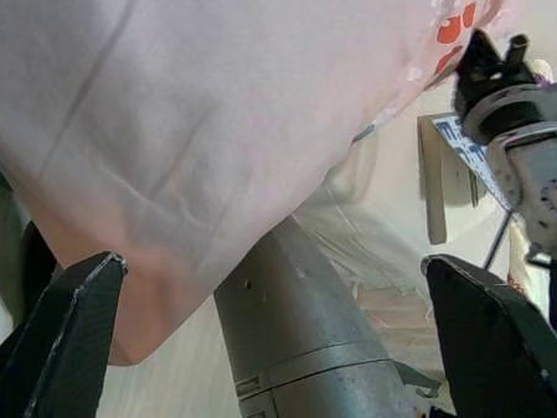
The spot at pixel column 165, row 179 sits 176 millimetres from the camera.
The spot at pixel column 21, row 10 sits 147 millimetres from the camera.
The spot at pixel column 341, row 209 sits 420 millimetres from the camera.
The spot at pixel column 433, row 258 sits 115 millimetres from the camera.
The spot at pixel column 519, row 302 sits 86 millimetres from the camera.
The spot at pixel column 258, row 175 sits 192 millimetres from the camera.
